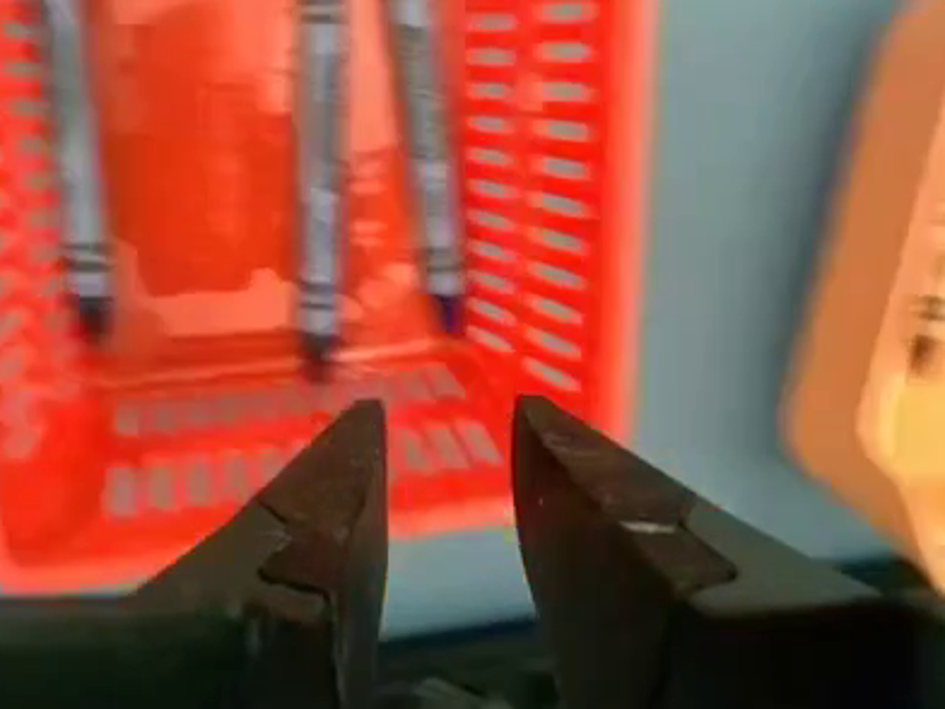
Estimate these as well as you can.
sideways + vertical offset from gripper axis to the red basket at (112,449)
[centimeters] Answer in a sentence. To line the gripper up with the red basket at (112,449) in its own frame, it should move 6.7 cm to the left and 2.8 cm down.
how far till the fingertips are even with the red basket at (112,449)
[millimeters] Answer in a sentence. The gripper's remaining advance to be level with the red basket at (112,449) is 44 mm.
